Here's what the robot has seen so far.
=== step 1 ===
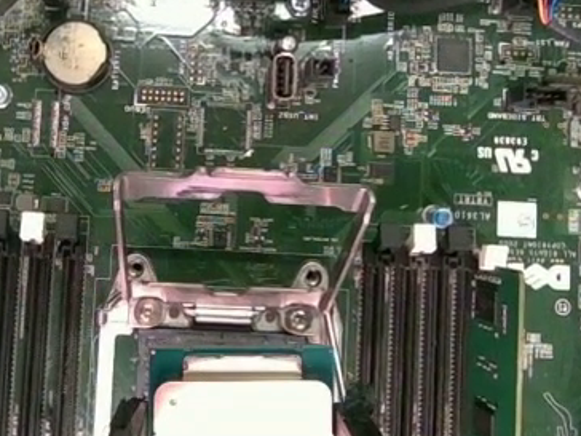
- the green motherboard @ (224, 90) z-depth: 20.2 centimetres
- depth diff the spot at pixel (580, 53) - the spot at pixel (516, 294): 3.7 centimetres
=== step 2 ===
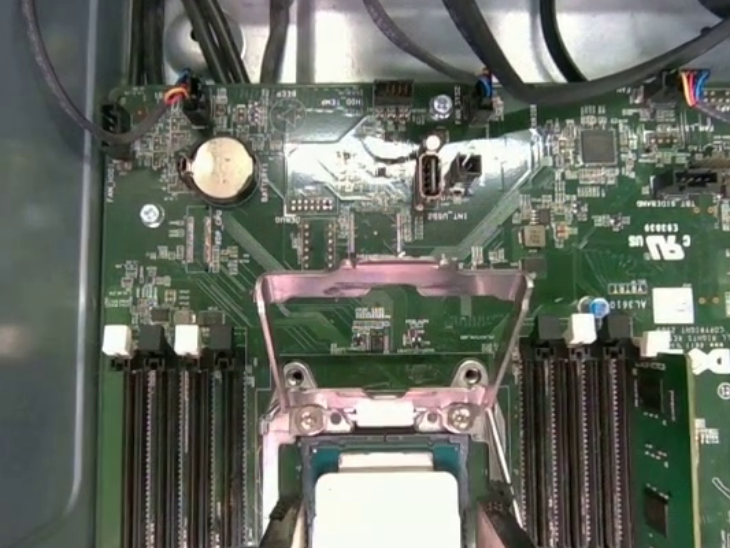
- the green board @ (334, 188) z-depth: 17.9 centimetres
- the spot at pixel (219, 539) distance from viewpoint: 16.6 centimetres
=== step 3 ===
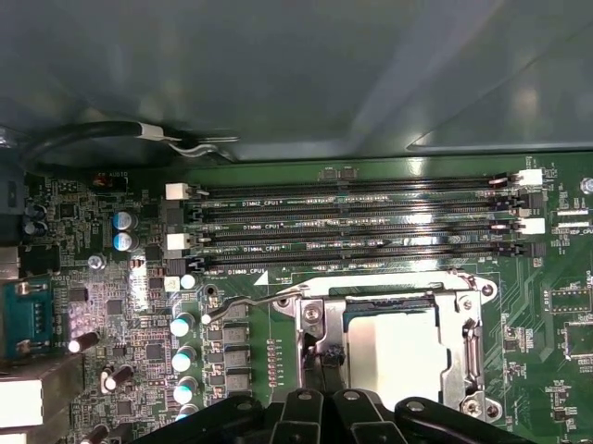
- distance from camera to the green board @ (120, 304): 16.4 centimetres
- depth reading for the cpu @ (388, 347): 16.1 centimetres
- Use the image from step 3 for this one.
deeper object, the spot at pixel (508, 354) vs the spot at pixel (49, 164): The spot at pixel (508, 354)
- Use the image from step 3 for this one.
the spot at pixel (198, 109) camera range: 10.8 centimetres
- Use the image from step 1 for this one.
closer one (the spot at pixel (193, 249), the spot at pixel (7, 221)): The spot at pixel (7, 221)
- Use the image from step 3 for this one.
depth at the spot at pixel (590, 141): 16.0 centimetres
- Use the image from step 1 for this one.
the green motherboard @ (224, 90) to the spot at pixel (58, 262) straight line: 7.6 centimetres
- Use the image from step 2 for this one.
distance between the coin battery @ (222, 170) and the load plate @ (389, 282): 6.4 centimetres
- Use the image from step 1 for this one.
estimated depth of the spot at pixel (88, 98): 19.5 centimetres
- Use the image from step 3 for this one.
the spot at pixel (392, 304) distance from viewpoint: 16.2 centimetres
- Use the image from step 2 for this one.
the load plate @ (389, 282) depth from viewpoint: 17.2 centimetres
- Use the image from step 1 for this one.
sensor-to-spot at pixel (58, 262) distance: 19.1 centimetres
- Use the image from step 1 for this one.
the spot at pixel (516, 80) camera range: 21.9 centimetres
